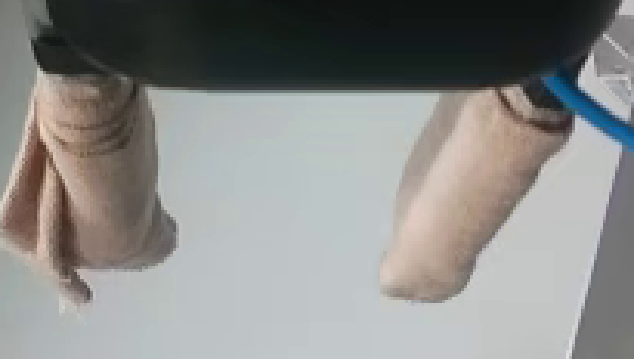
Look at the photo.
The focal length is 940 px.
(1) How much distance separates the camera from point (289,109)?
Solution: Maybe 1.6 m.
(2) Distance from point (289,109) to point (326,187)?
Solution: About 0.2 m.
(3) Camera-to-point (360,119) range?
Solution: Estimated at 1.5 m.
